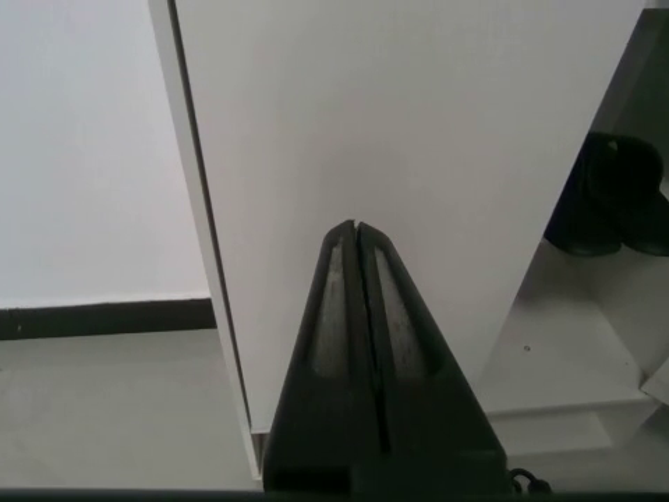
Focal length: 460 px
If I'm looking through this camera, how far away is pixel (576, 88)? Round it.

0.30 m or so.

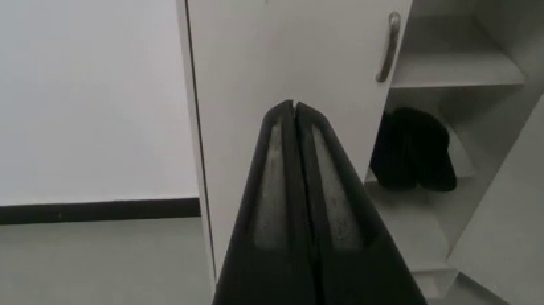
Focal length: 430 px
If I'm looking through this camera, how far away is pixel (385, 36)? Round it.

0.55 m or so.

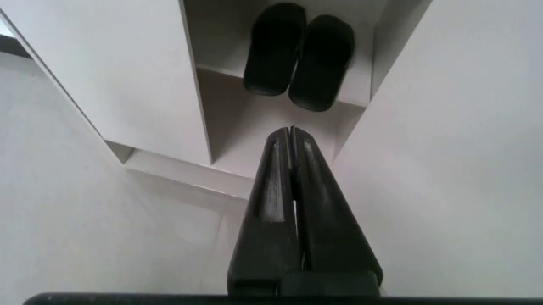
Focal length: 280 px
If I'm looking through this camera, how far away is pixel (262, 69)? Round it.

0.48 m or so.

